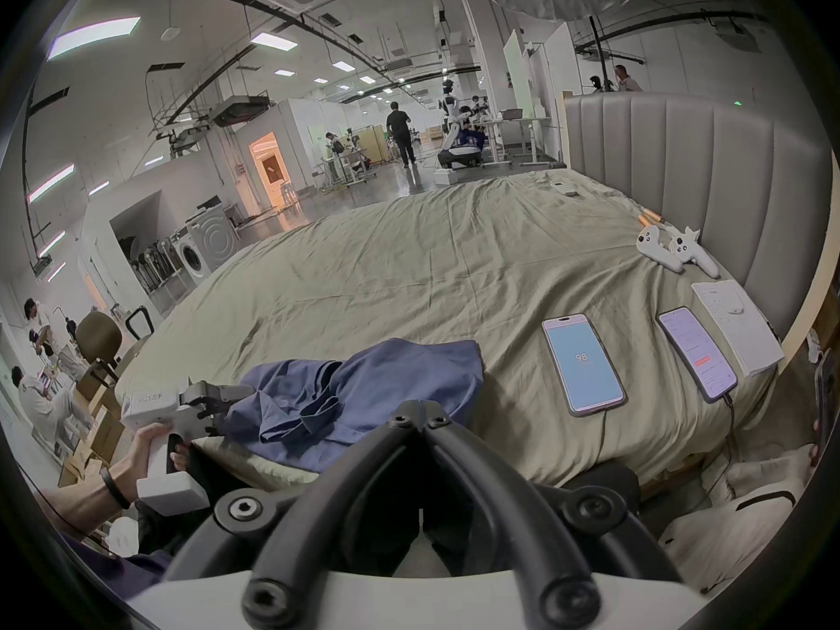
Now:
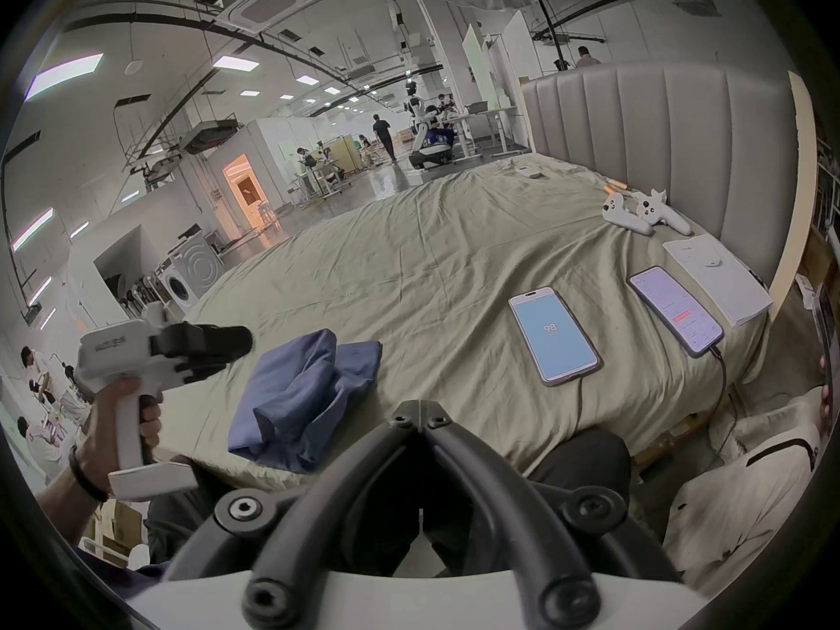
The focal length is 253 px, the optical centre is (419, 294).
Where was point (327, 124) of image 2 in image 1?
[359, 112]
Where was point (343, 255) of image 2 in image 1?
[369, 248]
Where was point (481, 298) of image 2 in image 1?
[514, 316]
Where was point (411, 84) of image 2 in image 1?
[448, 83]
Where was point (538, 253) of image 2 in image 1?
[572, 277]
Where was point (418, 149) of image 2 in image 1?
[447, 148]
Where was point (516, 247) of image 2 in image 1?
[550, 267]
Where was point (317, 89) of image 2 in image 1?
[352, 76]
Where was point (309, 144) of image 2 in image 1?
[338, 130]
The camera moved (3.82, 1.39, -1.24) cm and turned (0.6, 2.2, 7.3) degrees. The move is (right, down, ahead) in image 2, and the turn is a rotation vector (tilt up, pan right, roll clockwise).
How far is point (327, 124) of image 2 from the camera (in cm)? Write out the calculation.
Match in image 1: (359, 112)
Lens distortion: too large to triangulate
Depth ≈ 619.5 cm
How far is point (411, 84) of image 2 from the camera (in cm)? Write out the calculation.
Match in image 1: (448, 83)
Lens distortion: too large to triangulate
Depth ≈ 317.3 cm
